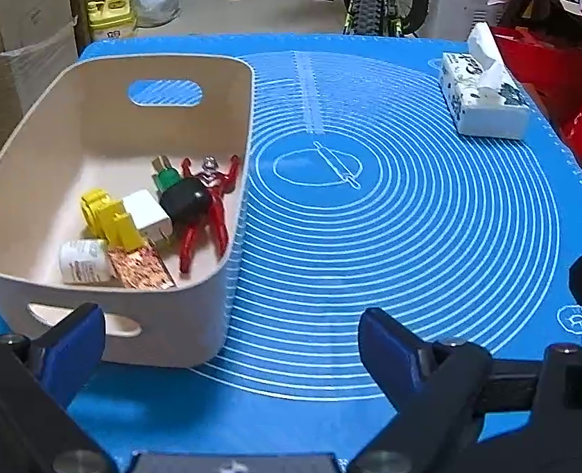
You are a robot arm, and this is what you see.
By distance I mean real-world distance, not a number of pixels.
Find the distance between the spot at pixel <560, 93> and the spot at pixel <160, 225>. 115.0 centimetres
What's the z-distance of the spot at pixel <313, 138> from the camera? 59.3 centimetres
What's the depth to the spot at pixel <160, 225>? 42.9 centimetres
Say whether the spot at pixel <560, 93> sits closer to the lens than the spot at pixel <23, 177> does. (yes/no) No
